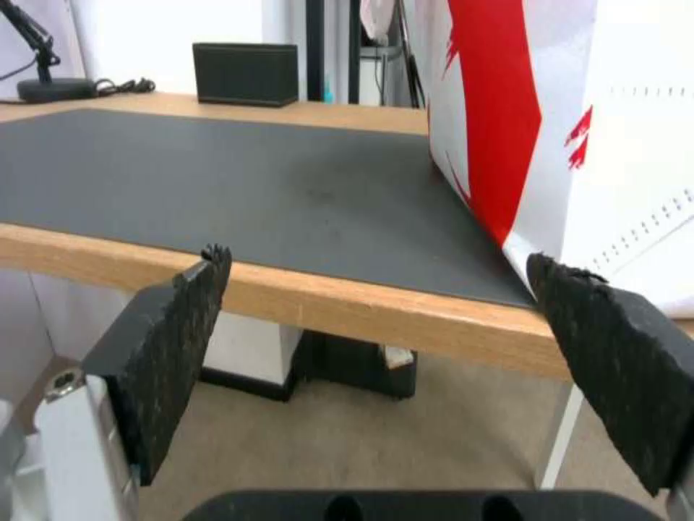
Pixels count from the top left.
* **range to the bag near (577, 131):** 16.8 centimetres
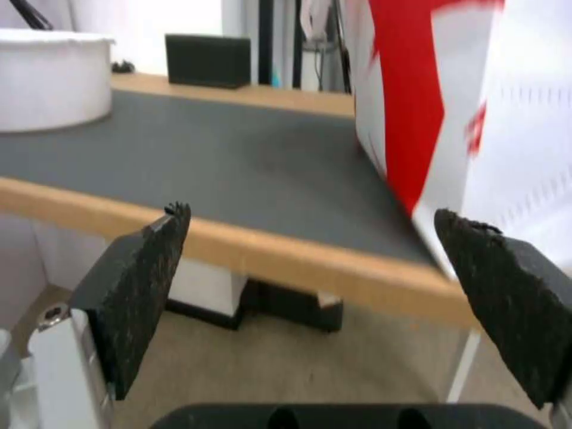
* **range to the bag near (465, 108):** 16.9 centimetres
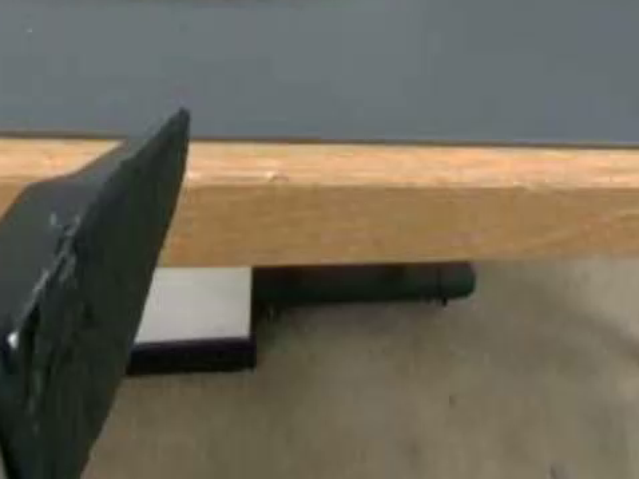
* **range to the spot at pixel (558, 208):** 22.9 centimetres
